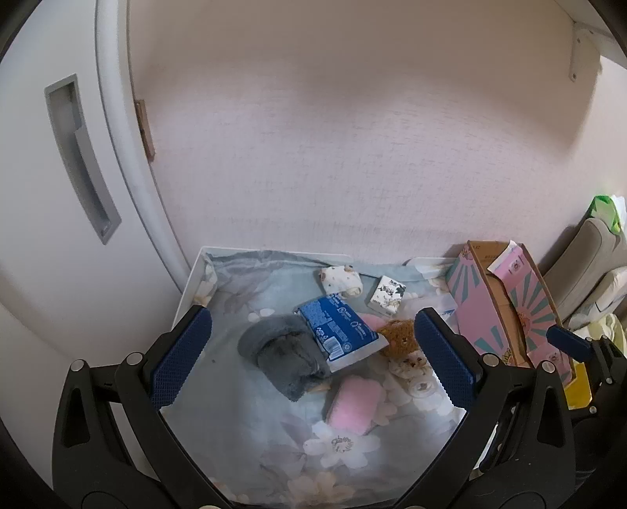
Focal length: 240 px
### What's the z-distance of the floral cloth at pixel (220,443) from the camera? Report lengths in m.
Its depth is about 0.246 meters.

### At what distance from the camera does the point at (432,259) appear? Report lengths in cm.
That's 37.6 centimeters.

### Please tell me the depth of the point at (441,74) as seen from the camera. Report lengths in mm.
About 180 millimeters from the camera.

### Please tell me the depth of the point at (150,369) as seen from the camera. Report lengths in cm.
Roughly 6.1 centimeters from the viewpoint.

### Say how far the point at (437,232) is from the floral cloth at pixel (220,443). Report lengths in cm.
Approximately 45.5 centimeters.

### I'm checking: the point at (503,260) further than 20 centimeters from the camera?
Yes

